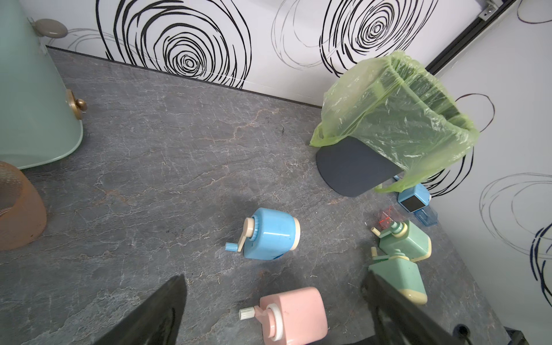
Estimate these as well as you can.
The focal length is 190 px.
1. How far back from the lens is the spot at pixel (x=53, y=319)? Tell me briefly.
The z-distance from the camera to the spot at pixel (x=53, y=319) is 20.4 centimeters.
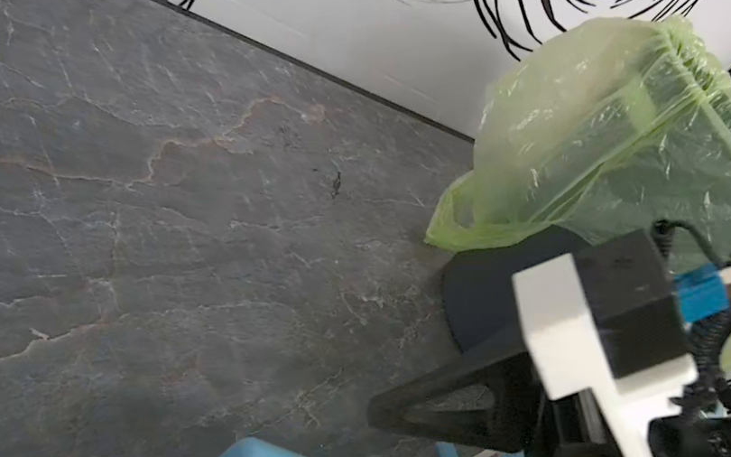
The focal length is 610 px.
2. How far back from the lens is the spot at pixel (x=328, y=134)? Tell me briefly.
The z-distance from the camera to the spot at pixel (x=328, y=134) is 53.2 centimeters.
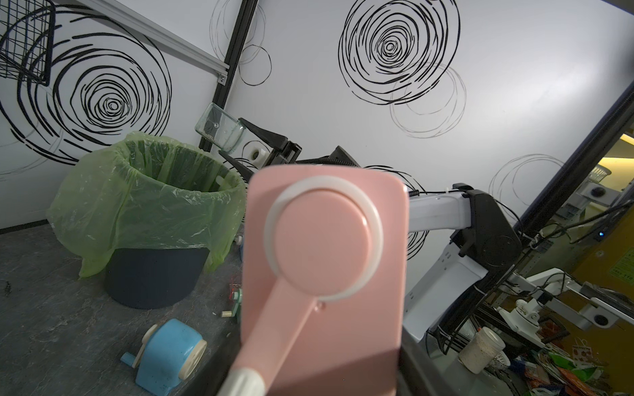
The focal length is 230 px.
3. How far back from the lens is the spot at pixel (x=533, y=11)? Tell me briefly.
The z-distance from the camera to the spot at pixel (x=533, y=11) is 56.4 centimeters.
